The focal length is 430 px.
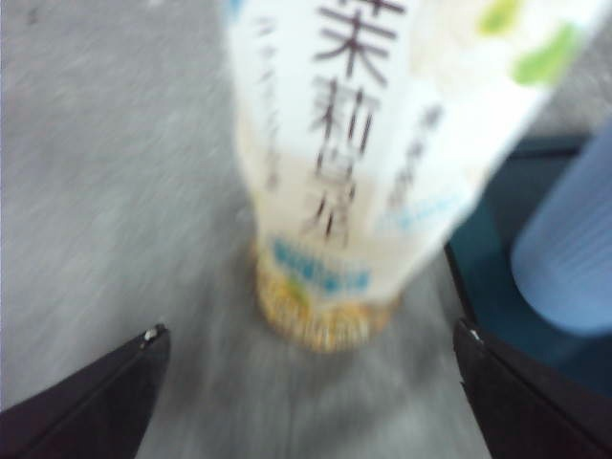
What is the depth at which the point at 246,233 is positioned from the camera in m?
0.22

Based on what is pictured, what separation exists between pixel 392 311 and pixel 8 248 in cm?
18.2

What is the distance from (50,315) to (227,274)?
3.06 inches

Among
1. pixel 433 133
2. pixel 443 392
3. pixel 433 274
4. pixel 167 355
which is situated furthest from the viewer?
pixel 433 274

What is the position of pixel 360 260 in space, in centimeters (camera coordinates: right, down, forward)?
(1.3, 0.8, 12.0)

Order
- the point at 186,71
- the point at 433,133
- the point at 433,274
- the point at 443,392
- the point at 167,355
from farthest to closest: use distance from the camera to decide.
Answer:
1. the point at 186,71
2. the point at 433,274
3. the point at 443,392
4. the point at 167,355
5. the point at 433,133

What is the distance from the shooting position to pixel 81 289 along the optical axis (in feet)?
0.65

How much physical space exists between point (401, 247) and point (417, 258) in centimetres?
1.5

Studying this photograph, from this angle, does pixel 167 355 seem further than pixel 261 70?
Yes

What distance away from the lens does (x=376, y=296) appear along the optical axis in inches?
5.91

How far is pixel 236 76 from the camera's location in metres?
0.09

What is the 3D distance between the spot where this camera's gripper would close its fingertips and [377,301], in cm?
4.0

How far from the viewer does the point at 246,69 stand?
0.08 m

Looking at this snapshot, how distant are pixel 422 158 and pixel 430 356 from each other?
0.451ft

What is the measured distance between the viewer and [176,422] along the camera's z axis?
0.18m

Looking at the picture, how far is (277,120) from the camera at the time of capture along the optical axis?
85mm

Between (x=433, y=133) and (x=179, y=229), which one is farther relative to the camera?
(x=179, y=229)

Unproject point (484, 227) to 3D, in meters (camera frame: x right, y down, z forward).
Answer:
(0.087, -0.002, 0.222)

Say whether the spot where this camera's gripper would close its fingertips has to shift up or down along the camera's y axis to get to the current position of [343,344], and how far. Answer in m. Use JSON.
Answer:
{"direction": "down", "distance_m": 0.022}

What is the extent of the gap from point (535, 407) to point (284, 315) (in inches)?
4.41

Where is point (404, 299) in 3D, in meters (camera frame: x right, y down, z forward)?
(0.044, 0.033, 0.206)

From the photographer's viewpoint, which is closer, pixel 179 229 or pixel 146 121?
pixel 179 229

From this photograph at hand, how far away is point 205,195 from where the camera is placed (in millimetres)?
226

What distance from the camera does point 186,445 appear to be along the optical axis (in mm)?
172

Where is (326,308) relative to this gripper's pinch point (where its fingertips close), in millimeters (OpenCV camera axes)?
(4, -1, 34)

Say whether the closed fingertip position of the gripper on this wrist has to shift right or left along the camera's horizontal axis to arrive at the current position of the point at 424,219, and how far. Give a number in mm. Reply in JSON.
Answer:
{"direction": "right", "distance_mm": 25}

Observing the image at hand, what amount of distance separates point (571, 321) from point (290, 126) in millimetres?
172
